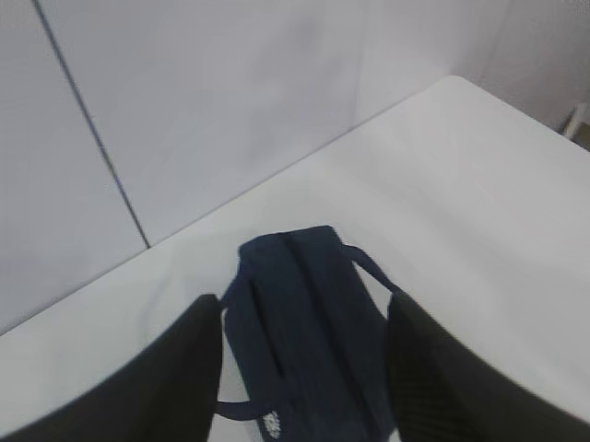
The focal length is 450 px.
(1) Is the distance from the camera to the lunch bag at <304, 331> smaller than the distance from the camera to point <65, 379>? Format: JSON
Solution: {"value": true}
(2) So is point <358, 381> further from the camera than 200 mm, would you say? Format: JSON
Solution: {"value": true}
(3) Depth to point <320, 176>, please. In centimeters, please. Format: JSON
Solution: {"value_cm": 73.5}
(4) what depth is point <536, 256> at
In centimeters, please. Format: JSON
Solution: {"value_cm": 64.6}
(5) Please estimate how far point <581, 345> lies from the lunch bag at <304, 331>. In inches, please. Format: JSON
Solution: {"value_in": 15.9}
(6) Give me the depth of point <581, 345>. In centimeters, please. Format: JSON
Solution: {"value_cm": 57.2}
